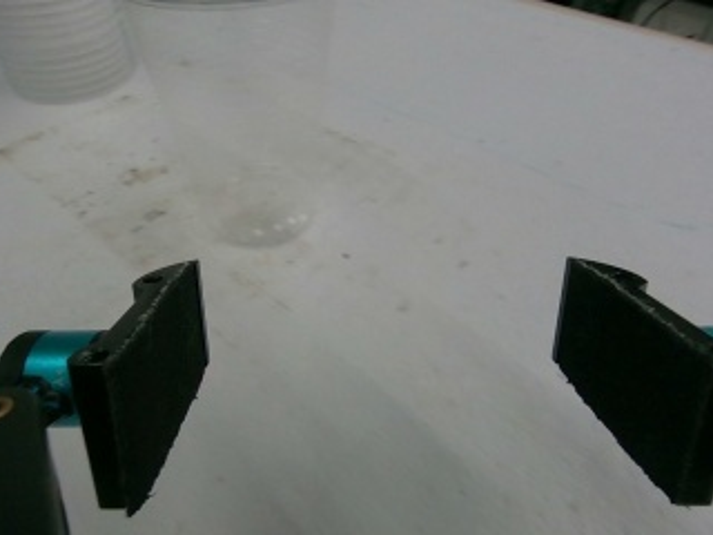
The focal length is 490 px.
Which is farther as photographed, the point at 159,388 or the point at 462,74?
the point at 462,74

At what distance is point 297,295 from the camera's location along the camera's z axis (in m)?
0.170

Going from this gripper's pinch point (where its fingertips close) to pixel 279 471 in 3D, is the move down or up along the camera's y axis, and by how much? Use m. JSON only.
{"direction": "down", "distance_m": 0.046}

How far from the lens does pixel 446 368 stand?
0.153 meters

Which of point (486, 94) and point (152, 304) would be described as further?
point (486, 94)

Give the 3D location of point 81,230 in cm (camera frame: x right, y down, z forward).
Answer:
(-11.1, -1.5, 18.8)

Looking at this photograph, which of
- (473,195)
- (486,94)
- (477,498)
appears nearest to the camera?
(477,498)

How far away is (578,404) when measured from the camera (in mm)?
146

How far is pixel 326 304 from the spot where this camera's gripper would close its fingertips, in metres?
0.057

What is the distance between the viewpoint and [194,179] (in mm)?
209

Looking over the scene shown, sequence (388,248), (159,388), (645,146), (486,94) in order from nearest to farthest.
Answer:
(159,388) < (388,248) < (645,146) < (486,94)

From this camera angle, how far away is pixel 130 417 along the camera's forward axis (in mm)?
66

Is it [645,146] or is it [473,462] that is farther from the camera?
[645,146]

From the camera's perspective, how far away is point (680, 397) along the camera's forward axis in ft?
0.233

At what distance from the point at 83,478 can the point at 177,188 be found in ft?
0.409

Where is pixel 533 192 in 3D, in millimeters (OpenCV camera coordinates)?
(77, -32, 215)

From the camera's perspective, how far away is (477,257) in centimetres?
18.7

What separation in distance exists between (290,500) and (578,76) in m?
0.285

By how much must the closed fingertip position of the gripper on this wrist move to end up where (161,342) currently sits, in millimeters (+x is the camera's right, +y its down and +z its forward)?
(-35, 4, -34)

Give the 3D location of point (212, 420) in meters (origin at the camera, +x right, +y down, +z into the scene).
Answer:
(-0.042, 0.044, 0.137)

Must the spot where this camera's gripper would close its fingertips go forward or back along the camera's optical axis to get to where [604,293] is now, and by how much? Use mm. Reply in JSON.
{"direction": "back", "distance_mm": 24}

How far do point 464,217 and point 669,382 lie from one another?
0.442 ft

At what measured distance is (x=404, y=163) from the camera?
8.91 inches

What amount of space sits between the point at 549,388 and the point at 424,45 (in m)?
0.247

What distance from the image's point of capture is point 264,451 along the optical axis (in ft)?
0.434

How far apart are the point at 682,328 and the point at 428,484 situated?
7.9cm

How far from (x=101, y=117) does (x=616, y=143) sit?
10.35 inches
